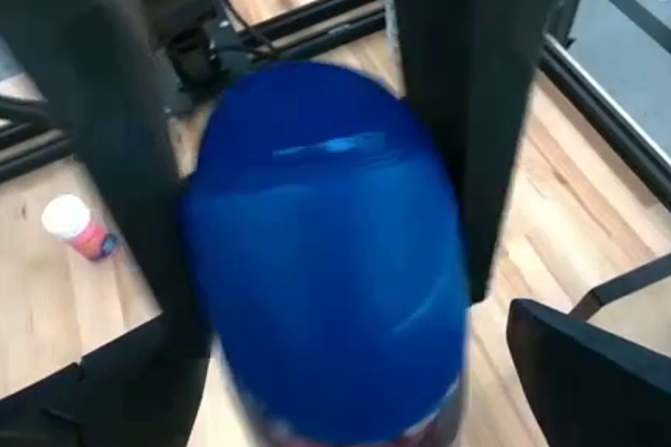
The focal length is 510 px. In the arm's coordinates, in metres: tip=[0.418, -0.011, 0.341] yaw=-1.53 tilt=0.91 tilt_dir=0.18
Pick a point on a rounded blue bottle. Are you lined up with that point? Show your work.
Rounded blue bottle: at (324, 228)
Spot straight below the gripper: (367, 316)
Gap right in the image ~ -0.002 m
Gap up in the image ~ -0.007 m, after correcting for the viewing angle (in raw pixels, the point is above the landing spot)
Image right, in the arm's axes = (cos(yaw), sin(yaw)) = (cos(-1.53), sin(-1.53)) = (0.041, -0.999)
Image up, in the arm's axes = (-sin(yaw), cos(yaw)) = (0.999, 0.041)
Move = gap right * image right + gap up * image up = -0.002 * (0.041, -0.999) + (-0.007) * (0.999, 0.041) = (-0.007, 0.002) m
New position = tip + move = (0.418, -0.011) + (-0.007, 0.002) = (0.411, -0.009) m
Length of the move = sqrt((-0.007)**2 + 0.002**2) = 0.007 m
Lined up (within 0.02 m)? 0.007 < 0.02, so yes
